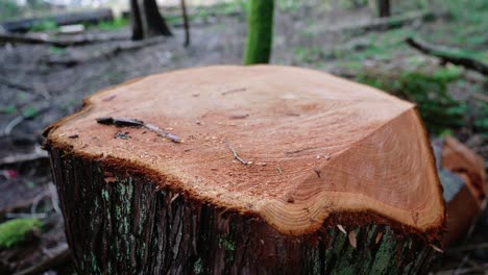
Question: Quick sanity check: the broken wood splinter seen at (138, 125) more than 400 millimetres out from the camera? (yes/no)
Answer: Yes

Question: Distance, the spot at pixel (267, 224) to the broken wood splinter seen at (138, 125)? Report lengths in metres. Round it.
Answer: Approximately 0.24 metres

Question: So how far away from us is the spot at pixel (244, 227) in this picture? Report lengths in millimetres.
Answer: Approximately 548 millimetres

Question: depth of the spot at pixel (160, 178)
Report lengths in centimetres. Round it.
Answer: Approximately 58 centimetres

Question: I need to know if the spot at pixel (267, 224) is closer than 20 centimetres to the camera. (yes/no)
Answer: No

